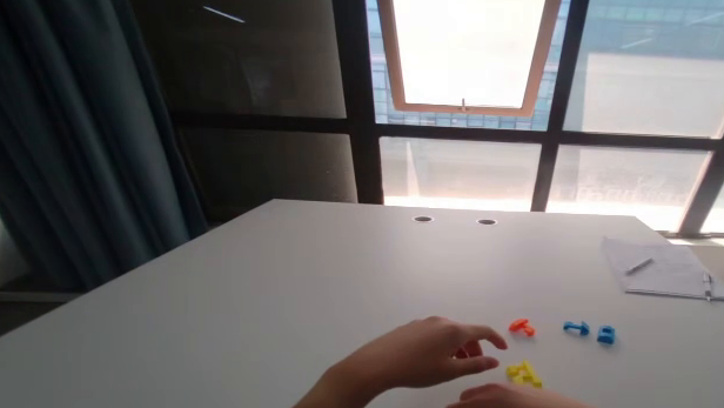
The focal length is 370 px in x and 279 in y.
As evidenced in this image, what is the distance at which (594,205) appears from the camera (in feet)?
5.023

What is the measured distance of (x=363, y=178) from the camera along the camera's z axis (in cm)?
184.5

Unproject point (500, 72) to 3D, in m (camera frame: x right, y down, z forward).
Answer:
(0.666, -0.851, 1.808)

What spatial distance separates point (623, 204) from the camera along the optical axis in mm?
1506

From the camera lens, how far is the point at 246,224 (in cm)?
104.5

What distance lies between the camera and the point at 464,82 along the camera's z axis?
1.903 meters

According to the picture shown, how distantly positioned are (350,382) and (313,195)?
5.671ft

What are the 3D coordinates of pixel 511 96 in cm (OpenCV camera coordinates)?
(76.5, -74.9, 189.5)

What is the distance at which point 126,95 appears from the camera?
1736 mm

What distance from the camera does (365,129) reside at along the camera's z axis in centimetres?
174.9

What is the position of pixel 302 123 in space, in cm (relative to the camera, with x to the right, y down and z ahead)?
(-24.6, -49.3, 199.6)

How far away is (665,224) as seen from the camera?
150.0cm

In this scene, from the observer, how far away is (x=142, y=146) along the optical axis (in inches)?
71.33
